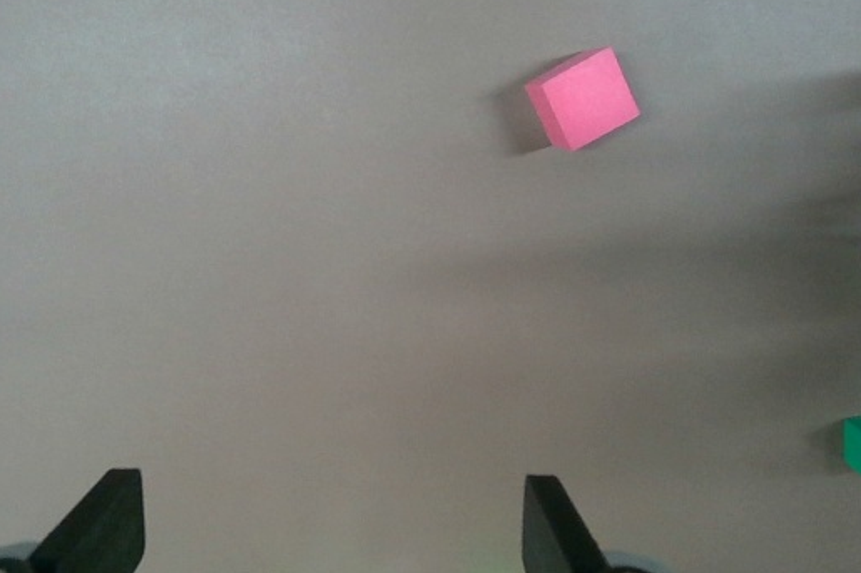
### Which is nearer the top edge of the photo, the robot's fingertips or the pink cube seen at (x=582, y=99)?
The pink cube seen at (x=582, y=99) is nearer the top of the photo than the robot's fingertips.

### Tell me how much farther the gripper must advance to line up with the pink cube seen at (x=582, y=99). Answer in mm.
Around 353 millimetres to go.

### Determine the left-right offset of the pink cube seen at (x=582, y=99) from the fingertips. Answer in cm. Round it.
Close to 17 centimetres right.

